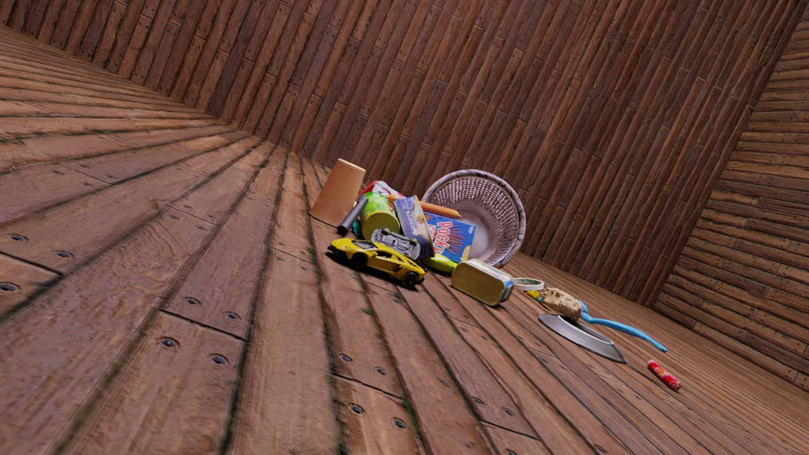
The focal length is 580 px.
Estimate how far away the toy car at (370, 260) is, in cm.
84.7
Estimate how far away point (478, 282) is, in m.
1.022
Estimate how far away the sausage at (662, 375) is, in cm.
106.6
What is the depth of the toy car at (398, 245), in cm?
103.6
